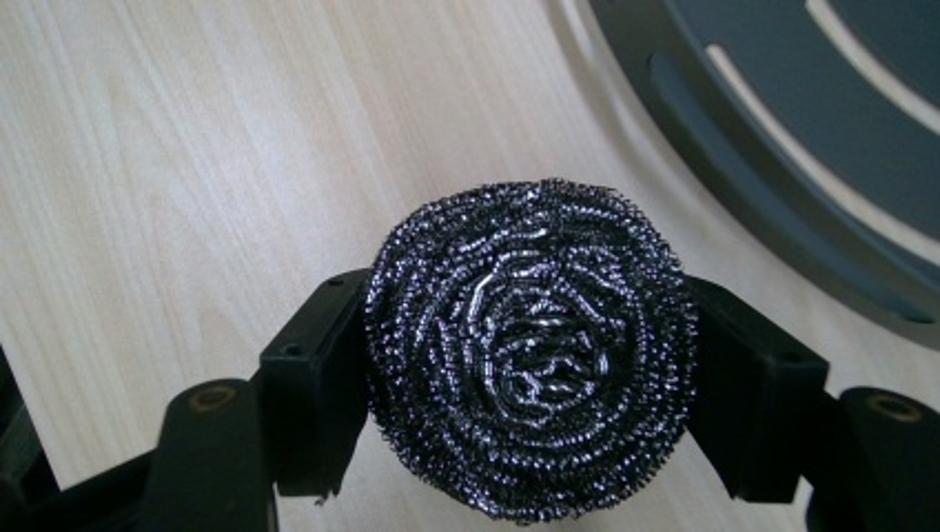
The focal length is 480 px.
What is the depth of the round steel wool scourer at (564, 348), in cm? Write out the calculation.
Real span: about 5.2 cm
Edges: (371, 362), (694, 340)
Span in pixels = sqrt((694 - 371)^2 + (362 - 340)^2) = 324 px
Depth = focal length * real span / span in pixels = 480 * 5.2 / 324 = 7.7 cm
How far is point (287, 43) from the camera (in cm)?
16.8
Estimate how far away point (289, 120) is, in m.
0.167
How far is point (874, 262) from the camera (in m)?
0.131
